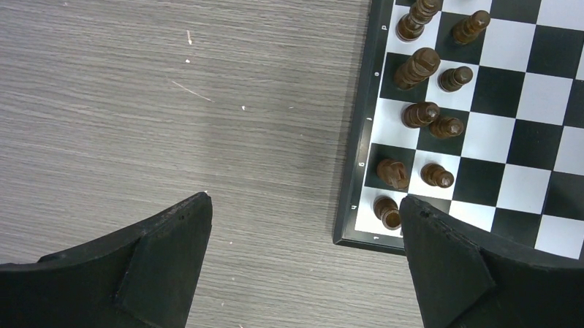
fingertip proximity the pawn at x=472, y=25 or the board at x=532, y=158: the pawn
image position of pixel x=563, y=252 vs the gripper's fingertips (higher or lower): lower
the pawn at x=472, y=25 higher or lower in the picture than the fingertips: higher
